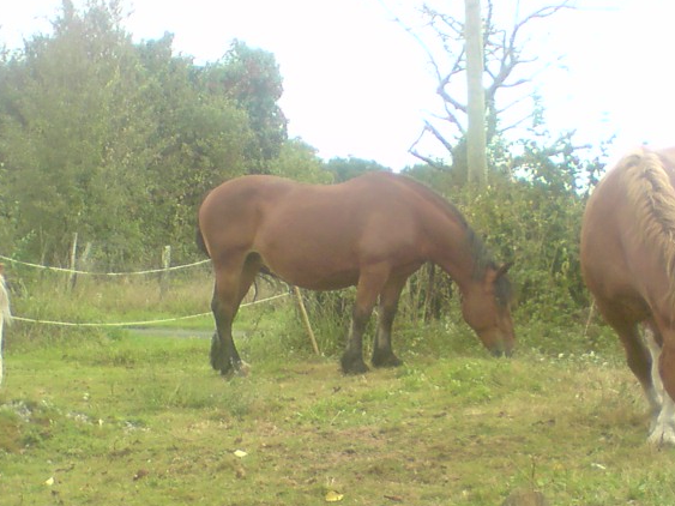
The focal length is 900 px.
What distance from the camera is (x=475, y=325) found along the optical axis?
9033mm

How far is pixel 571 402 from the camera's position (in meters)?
6.42

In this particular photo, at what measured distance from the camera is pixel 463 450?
5332mm

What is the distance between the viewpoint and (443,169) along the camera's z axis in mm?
15815

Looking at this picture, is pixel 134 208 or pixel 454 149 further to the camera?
pixel 134 208

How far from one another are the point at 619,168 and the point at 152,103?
2201 centimetres

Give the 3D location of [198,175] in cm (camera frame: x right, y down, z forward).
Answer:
(-414, -230, 2671)

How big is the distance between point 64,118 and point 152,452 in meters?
12.3

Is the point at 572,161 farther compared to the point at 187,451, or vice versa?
the point at 572,161

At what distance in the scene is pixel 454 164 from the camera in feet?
49.5

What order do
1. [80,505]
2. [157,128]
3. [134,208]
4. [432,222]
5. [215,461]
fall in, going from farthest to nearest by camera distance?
[157,128] → [134,208] → [432,222] → [215,461] → [80,505]

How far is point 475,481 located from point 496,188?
6.82 meters

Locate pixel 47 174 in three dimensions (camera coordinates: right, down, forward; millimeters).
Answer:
(-5244, -1419, 16231)

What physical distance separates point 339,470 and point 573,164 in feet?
22.5

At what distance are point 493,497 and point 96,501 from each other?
1.99 metres

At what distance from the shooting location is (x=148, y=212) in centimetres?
2437

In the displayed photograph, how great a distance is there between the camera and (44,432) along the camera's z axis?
19.6 feet

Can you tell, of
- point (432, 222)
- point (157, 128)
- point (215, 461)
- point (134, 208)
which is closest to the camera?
point (215, 461)

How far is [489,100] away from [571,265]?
12523 millimetres

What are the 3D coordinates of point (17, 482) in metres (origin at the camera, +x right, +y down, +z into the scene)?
(-1.78, 1.27, 4.97)

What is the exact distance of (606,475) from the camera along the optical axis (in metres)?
4.29

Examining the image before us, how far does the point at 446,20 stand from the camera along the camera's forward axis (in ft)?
65.8

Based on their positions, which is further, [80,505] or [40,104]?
[40,104]
